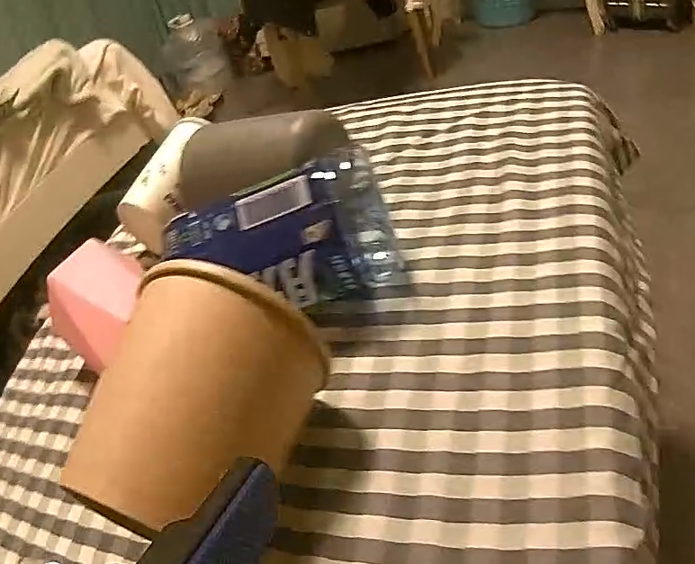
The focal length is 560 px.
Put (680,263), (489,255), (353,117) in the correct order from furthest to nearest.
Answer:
(680,263) > (353,117) > (489,255)

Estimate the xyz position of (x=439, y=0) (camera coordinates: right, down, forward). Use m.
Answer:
(0.324, -1.184, 2.098)

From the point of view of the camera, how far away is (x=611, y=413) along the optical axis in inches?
7.16

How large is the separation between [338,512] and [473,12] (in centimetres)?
255.8

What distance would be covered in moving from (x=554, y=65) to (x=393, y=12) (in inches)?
31.32

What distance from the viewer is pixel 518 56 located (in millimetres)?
1919

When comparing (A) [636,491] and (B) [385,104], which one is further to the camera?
(B) [385,104]

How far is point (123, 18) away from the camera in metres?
3.21

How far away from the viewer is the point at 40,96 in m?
1.23

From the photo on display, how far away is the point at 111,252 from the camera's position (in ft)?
1.00

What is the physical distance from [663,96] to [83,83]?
1.68 m

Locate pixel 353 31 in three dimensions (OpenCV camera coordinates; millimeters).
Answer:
(-24, -1108, 2300)

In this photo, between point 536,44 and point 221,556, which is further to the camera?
point 536,44

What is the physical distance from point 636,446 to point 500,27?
247.1cm

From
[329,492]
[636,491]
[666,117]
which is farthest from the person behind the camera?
[666,117]

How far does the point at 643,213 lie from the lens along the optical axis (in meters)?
1.03

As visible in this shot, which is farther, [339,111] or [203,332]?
[339,111]

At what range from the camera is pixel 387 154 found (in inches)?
15.51

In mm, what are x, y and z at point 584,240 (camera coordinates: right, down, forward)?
(116, -21, 256)

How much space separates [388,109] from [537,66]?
1.61 metres

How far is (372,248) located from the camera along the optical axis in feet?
0.86

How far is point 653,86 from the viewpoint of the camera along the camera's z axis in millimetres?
1454

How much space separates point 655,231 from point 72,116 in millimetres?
1482
